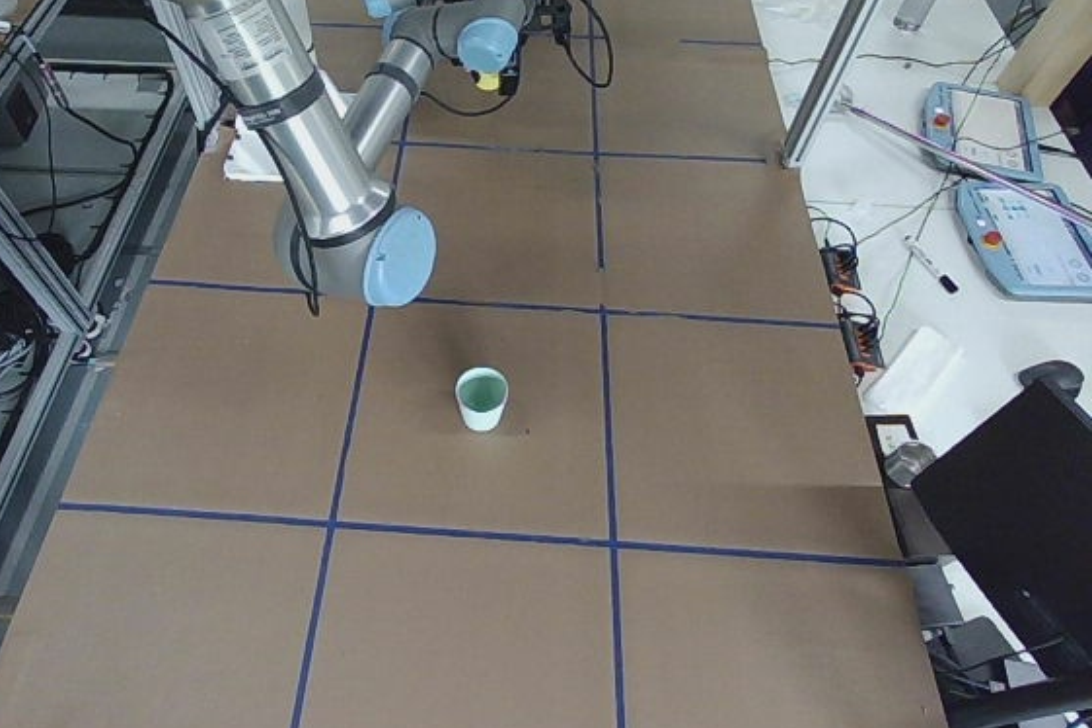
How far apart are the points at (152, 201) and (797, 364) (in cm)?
218.1
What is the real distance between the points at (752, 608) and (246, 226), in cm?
104.8
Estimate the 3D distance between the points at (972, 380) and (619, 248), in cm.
66.4
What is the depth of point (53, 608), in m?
0.957
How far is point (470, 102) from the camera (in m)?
1.558
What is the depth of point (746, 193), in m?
1.403
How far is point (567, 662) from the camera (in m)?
0.917
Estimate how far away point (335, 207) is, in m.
0.783
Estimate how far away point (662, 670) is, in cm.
91.3
